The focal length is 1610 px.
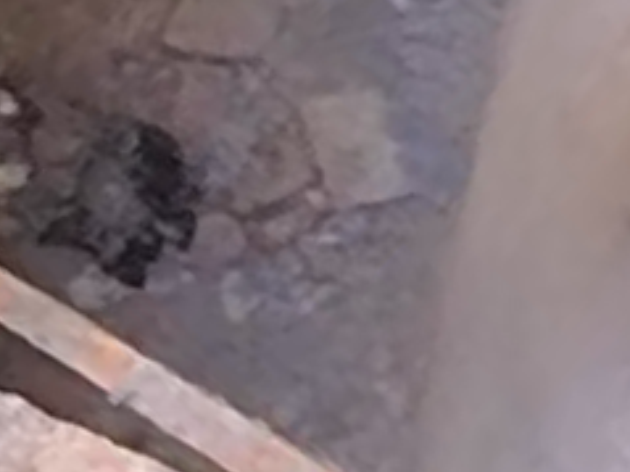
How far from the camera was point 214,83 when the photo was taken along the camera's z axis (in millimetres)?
2073

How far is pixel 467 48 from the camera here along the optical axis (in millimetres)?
2077

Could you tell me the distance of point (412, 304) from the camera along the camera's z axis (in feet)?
6.44

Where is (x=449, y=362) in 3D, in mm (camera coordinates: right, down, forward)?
(160, 151, 1924)

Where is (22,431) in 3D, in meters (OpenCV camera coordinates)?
(-0.103, 0.069, 0.565)

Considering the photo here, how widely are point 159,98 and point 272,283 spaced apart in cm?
28.8

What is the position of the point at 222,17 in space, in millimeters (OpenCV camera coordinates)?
(-121, -286, 2097)

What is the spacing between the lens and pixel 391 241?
6.542 feet

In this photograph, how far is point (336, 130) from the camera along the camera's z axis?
2.05 m

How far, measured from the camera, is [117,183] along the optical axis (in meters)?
2.01

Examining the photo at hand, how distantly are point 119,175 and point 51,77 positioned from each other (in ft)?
0.53

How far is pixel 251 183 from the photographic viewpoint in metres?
2.02

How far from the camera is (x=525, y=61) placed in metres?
2.05

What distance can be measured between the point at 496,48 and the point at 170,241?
19.22 inches

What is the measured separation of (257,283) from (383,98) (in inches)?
11.63

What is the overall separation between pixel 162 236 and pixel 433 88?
1.306ft

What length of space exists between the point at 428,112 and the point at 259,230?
26.7 cm

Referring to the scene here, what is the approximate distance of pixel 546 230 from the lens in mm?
1974
